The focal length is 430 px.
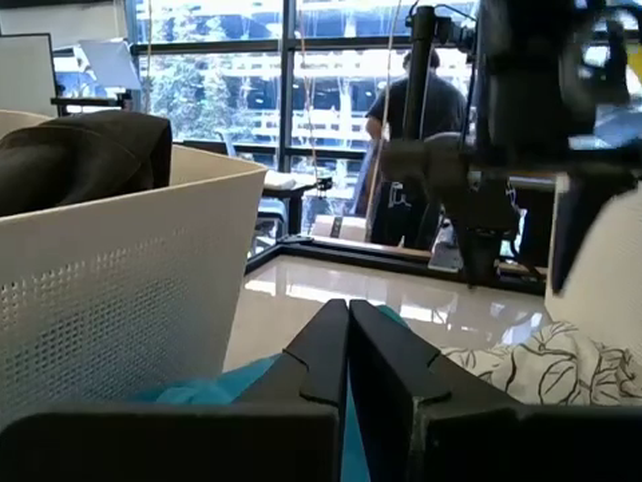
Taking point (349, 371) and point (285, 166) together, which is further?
point (285, 166)

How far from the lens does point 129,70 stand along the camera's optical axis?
120.25 inches

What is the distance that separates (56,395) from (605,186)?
0.315m

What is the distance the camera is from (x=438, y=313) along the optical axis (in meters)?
0.624

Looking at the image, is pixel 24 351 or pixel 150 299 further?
pixel 150 299

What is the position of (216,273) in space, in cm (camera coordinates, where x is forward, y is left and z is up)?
(30.3, 7.5, -2.3)

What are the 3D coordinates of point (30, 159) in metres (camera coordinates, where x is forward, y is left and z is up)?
(0.224, 0.157, 0.044)

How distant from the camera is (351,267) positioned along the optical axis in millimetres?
839

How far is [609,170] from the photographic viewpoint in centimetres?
25.5

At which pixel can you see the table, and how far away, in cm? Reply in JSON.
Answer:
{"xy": [443, 297], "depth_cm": 69.4}

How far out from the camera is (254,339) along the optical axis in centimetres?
51.3

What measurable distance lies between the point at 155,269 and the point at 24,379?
0.083 meters

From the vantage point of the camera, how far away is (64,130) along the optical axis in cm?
24.0

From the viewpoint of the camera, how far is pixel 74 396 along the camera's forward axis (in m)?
0.208

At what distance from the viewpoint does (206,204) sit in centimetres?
26.5

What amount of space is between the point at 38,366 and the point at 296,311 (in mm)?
438

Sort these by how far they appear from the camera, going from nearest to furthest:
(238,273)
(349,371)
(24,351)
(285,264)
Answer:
(349,371) < (24,351) < (238,273) < (285,264)

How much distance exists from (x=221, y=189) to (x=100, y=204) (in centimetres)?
9.4
